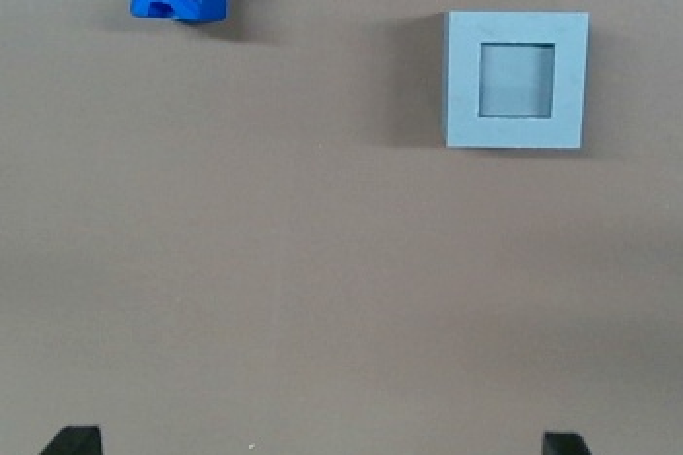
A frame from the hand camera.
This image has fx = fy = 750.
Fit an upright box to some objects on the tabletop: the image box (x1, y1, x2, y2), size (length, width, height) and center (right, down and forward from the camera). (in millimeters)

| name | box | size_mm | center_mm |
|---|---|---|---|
| blue plastic block | [442, 12, 588, 150] | [98, 90, 82] | [118, -106, 521] |

